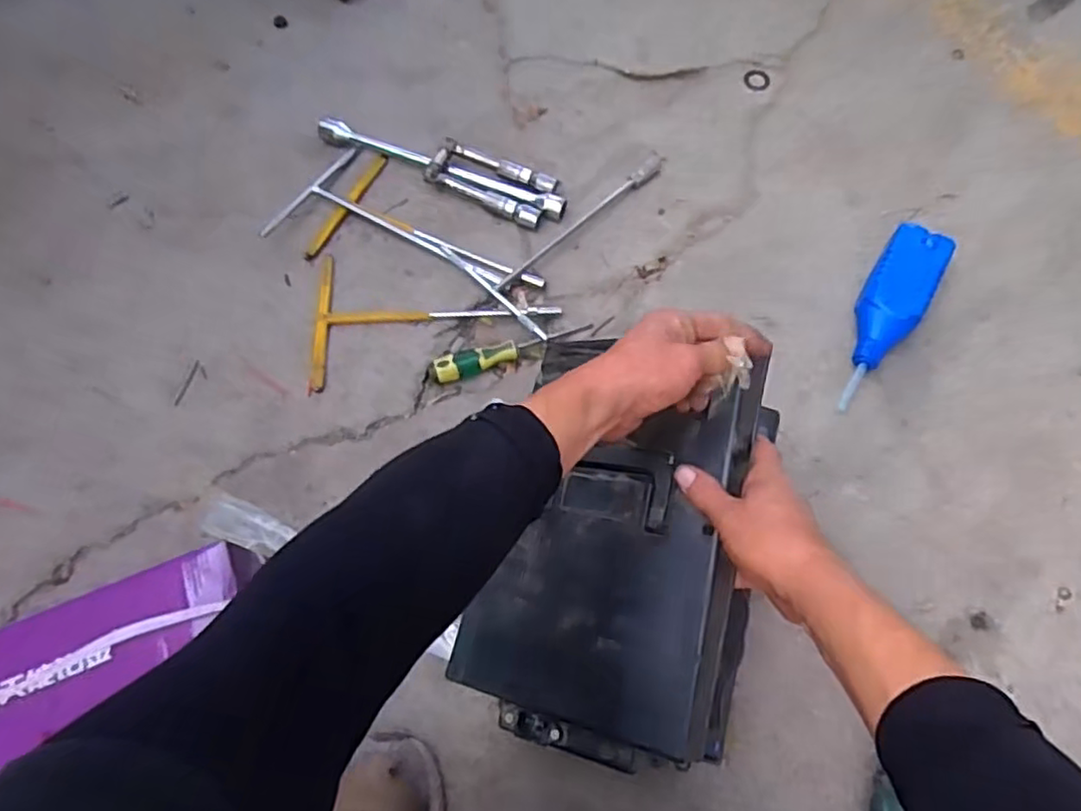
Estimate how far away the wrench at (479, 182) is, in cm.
85.1
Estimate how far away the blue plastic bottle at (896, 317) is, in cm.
75.2
